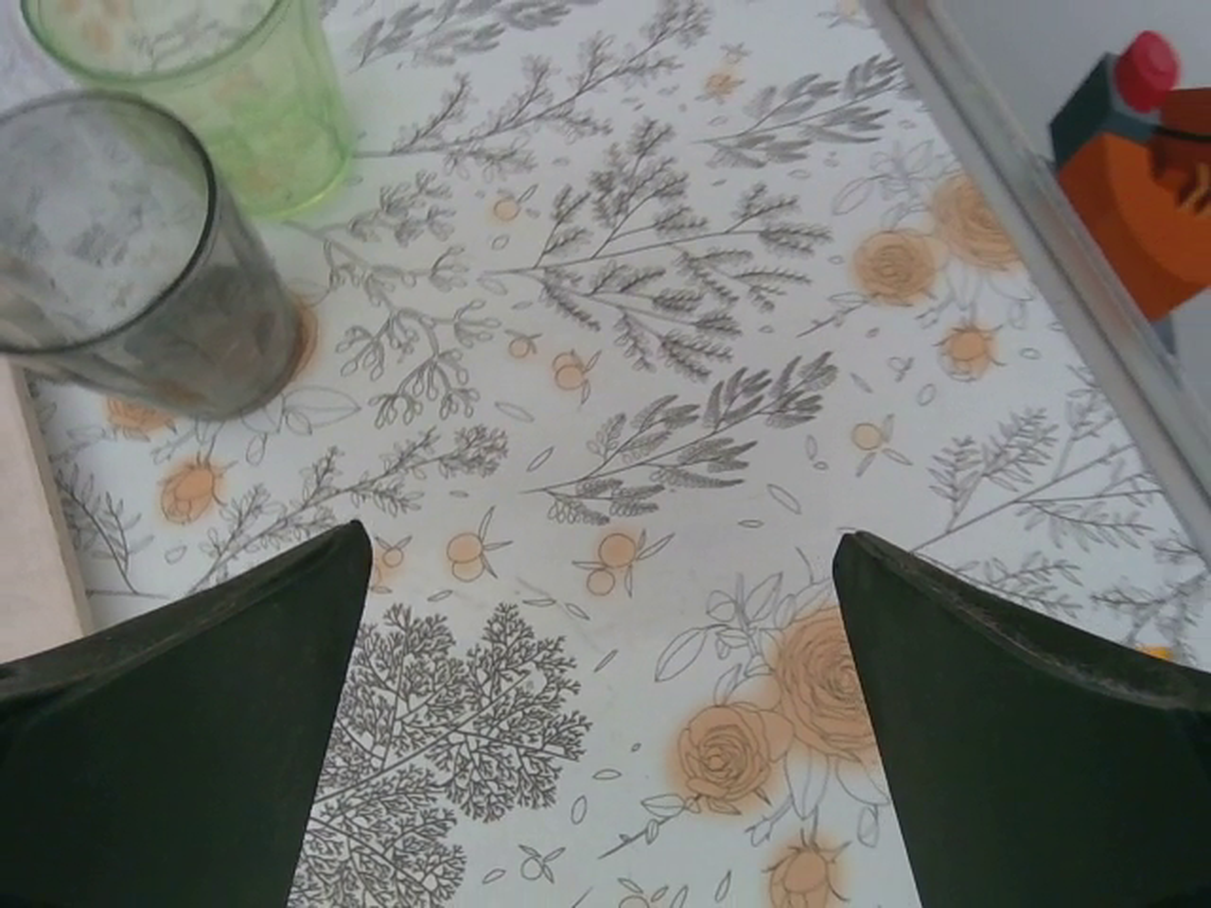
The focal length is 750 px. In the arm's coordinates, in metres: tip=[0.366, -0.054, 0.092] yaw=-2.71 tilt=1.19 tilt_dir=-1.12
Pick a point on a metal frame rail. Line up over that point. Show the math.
Metal frame rail: pixel (1032, 171)
Where the gripper would land: (613, 598)
Gap right in the picture: about 0.166 m
Gap up in the picture: about 0.172 m
Picture right, in the arm's axes = (cos(yaw), sin(yaw)) = (cos(-2.71), sin(-2.71)) = (-0.908, -0.418)
Picture up, in the arm's axes = (-sin(yaw), cos(yaw)) = (0.418, -0.908)
Move = gap right * picture right + gap up * picture up = 0.166 * (-0.908, -0.418) + 0.172 * (0.418, -0.908) = (-0.079, -0.226) m
Goal = tip + move = (0.366, -0.054) + (-0.079, -0.226) = (0.287, -0.280) m
Length of the move = sqrt((-0.079)^2 + (-0.226)^2) = 0.239 m
Lined up before the move (within 0.02 m)? 0.239 >= 0.02, so no
